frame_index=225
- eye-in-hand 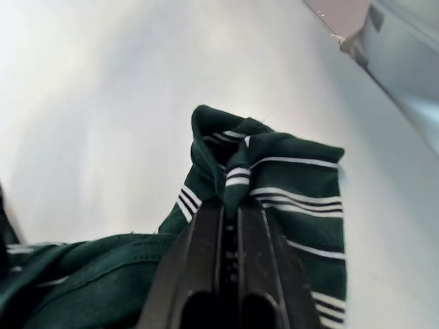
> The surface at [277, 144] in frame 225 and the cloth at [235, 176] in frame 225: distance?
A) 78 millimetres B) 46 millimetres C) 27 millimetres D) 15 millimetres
C
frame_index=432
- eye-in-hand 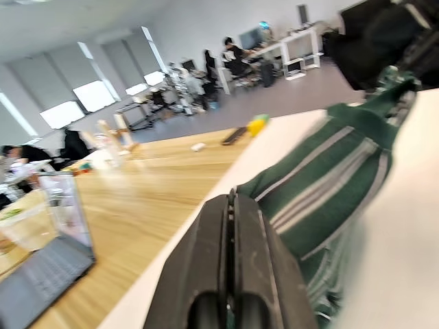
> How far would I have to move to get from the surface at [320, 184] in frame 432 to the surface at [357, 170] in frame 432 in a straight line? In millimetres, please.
29 millimetres
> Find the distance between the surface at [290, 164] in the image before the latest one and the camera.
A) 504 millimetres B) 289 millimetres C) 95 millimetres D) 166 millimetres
C
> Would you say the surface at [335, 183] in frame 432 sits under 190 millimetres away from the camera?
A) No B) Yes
B
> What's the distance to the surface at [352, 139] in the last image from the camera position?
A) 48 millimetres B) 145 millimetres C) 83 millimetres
B
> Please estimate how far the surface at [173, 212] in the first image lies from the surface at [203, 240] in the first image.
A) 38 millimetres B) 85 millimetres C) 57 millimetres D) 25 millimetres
A
